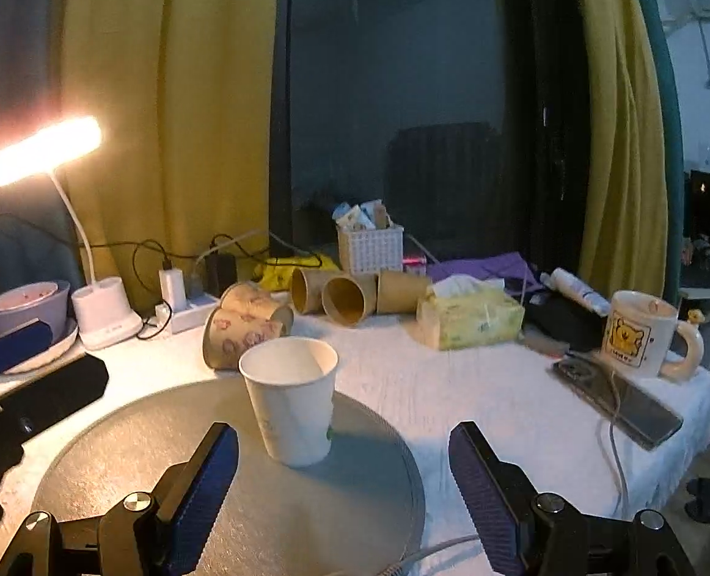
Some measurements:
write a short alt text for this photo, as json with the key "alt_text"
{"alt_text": "a robot gripper facing a cluttered table with paper cups, a lamp, tissues and a mug in front of yellow curtains"}
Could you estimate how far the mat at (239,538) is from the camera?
roughly 7.7 inches
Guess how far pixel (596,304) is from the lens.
roughly 18.5 inches
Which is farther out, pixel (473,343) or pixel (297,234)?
pixel (297,234)
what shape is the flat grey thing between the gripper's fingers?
it's round, like a disc.
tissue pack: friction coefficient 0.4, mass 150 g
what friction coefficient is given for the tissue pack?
0.4
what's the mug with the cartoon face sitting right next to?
a phone
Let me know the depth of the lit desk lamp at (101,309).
roughly 19.0 inches
